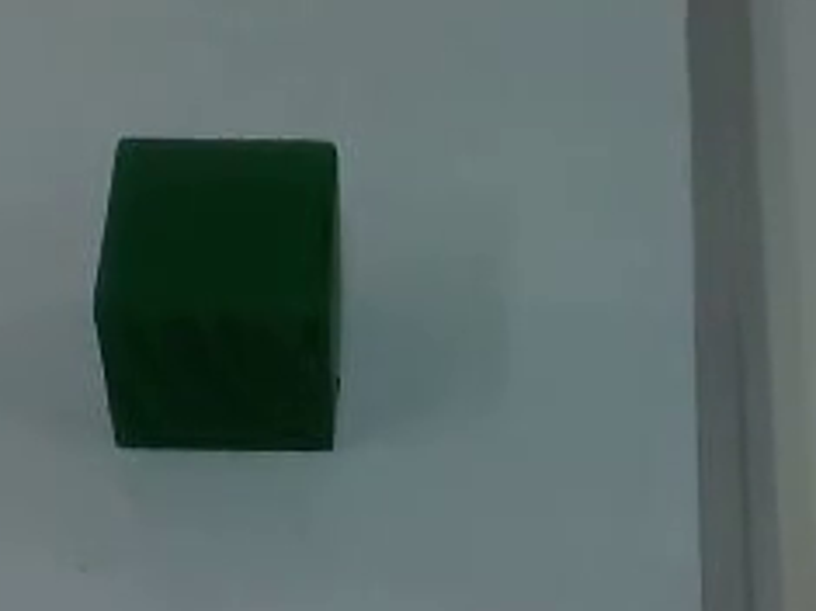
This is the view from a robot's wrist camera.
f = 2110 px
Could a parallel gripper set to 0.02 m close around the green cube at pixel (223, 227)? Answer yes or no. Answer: No
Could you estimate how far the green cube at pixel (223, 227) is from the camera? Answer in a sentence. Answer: The scene depth at the green cube at pixel (223, 227) is 0.446 m.
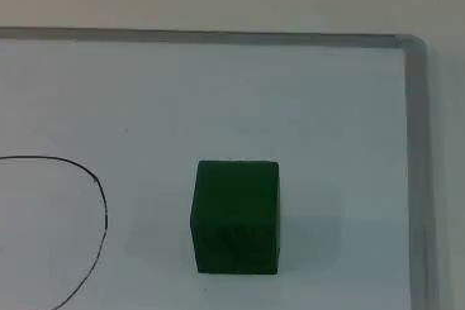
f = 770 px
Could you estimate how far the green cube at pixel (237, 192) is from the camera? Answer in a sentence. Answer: The scene depth at the green cube at pixel (237, 192) is 0.447 m.
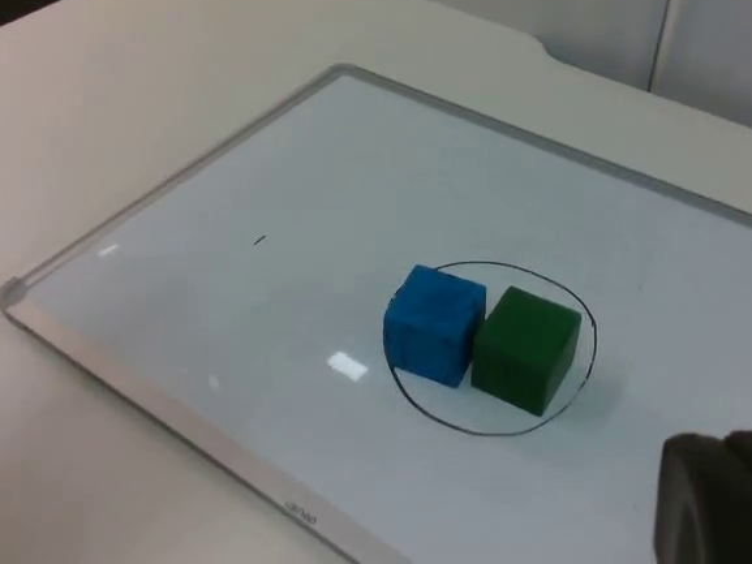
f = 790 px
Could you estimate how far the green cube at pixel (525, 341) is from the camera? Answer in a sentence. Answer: The scene depth at the green cube at pixel (525, 341) is 0.465 m.
